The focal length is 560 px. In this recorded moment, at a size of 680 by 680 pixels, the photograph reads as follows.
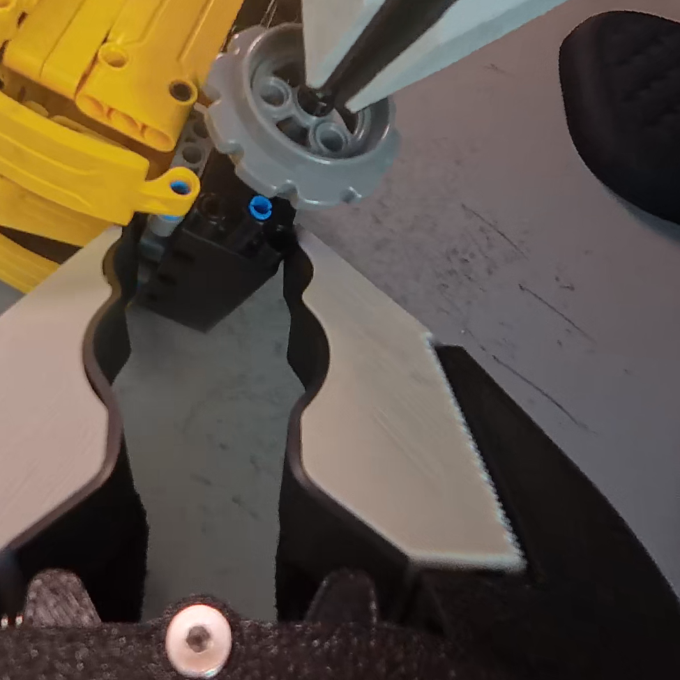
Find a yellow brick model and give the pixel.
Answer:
(67, 7)

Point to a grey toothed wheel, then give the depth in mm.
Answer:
[306, 137], 103 mm

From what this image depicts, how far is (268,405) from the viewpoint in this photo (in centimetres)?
18.6

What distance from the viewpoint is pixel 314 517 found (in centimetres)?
7.5

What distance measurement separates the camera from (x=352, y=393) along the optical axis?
8.9 centimetres

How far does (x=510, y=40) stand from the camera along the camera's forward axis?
0.308 metres

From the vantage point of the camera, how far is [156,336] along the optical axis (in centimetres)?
17.6

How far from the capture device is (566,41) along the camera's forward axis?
31.6cm
